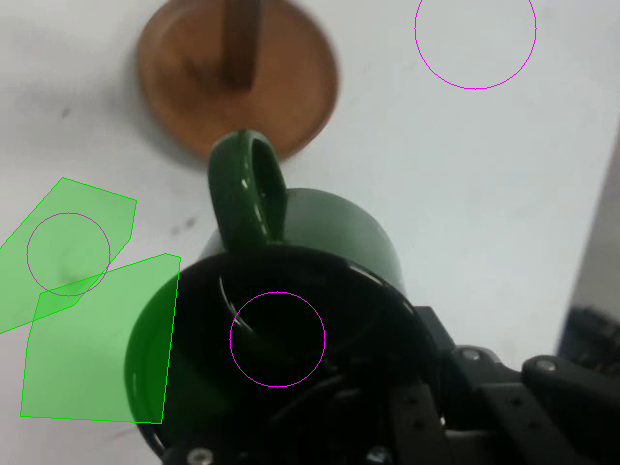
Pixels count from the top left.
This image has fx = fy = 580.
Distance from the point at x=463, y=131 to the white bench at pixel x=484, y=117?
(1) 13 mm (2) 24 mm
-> 2
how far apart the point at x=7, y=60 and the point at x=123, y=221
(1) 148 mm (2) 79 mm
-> 1
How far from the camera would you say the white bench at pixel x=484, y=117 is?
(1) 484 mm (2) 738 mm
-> 1
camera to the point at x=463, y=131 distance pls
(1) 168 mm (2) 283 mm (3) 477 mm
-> 3
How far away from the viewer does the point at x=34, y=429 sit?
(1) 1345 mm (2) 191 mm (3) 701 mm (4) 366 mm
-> 4
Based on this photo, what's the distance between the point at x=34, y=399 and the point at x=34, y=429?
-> 19 mm
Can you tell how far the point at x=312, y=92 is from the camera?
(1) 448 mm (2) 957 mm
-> 1
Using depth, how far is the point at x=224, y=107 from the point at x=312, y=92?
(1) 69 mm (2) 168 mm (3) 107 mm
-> 1
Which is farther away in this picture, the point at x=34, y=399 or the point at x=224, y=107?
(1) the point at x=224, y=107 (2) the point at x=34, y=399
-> 1
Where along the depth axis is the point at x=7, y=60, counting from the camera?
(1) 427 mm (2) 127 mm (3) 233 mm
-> 1
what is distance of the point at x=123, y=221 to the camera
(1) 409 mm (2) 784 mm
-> 1
